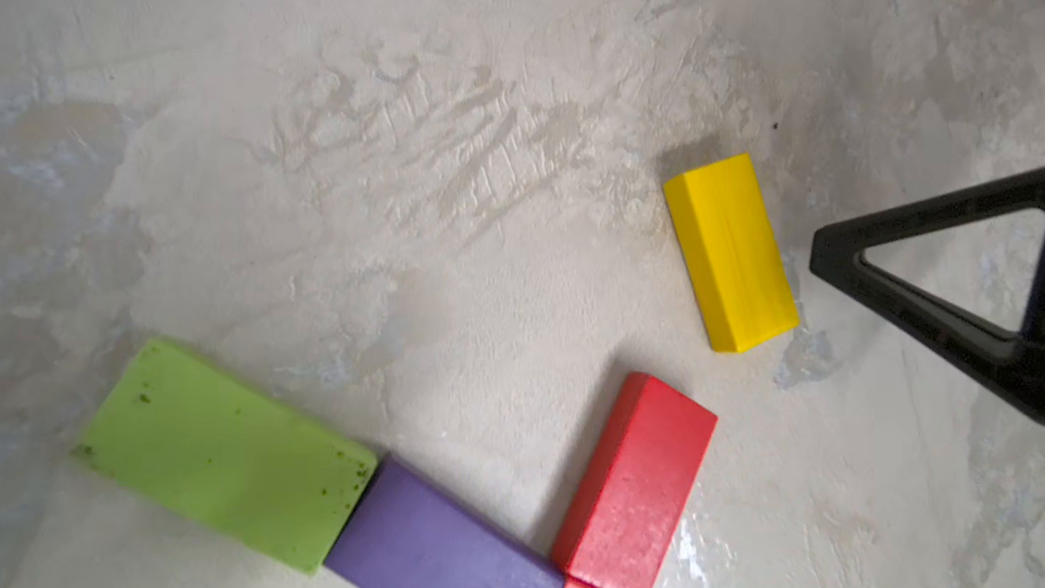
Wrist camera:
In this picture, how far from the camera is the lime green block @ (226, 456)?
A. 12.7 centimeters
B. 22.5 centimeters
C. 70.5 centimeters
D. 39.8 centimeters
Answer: A. 12.7 centimeters
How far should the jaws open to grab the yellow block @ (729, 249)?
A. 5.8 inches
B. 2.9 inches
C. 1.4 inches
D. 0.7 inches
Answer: C. 1.4 inches
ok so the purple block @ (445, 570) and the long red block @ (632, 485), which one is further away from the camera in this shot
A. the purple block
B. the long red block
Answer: B. the long red block
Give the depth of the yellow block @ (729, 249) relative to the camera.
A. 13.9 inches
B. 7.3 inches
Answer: B. 7.3 inches
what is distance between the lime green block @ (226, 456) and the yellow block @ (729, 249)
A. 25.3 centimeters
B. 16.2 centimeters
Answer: B. 16.2 centimeters
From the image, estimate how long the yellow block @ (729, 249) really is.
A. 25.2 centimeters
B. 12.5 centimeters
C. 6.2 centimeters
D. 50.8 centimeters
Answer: C. 6.2 centimeters
